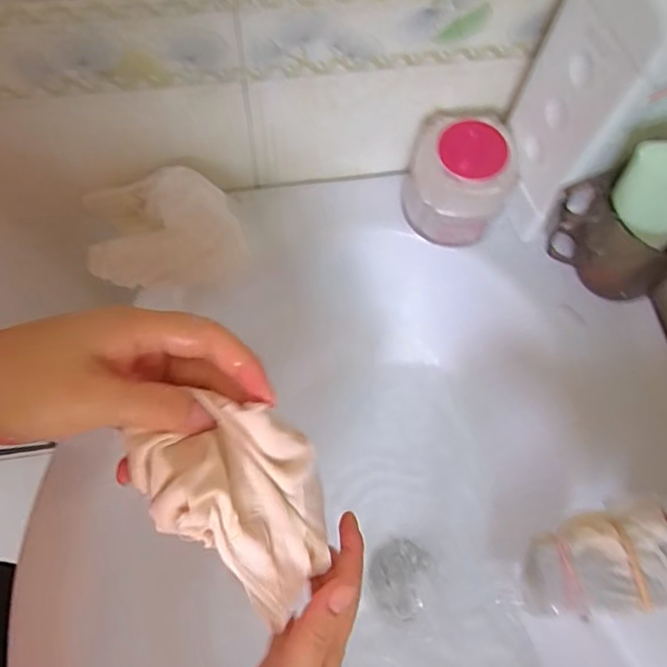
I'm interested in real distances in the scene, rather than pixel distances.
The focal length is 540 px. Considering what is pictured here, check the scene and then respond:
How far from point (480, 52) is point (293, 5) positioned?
0.129 metres

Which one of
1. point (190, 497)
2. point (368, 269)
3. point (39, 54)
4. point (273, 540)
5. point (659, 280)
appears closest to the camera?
point (190, 497)

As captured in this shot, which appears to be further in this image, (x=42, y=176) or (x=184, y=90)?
(x=42, y=176)

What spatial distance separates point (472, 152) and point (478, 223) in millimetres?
52

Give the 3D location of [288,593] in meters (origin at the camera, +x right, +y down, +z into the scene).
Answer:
(-0.022, 0.127, 0.265)

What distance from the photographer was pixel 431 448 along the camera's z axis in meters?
0.502

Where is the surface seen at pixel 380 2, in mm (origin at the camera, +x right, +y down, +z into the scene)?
(27, -187, 306)

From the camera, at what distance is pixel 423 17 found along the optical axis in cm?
31.9

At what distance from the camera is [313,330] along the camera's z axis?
0.494 m

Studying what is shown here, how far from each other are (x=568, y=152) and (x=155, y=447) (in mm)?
290

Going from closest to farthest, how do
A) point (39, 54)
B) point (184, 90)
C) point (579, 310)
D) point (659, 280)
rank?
point (39, 54) < point (184, 90) < point (659, 280) < point (579, 310)

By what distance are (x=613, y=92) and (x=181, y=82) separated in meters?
0.247

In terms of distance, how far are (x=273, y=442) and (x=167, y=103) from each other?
0.760ft

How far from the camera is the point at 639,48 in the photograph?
26.1 cm

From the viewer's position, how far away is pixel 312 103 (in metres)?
0.367

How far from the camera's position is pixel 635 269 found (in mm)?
385

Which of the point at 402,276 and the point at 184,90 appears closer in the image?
the point at 184,90

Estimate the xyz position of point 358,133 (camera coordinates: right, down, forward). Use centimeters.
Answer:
(1.9, -14.7, 40.0)

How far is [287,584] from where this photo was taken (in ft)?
0.866

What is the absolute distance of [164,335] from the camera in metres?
0.249

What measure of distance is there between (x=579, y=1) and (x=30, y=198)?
0.388 m

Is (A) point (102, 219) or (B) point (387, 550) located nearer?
(A) point (102, 219)

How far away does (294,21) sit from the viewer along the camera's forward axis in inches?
12.04
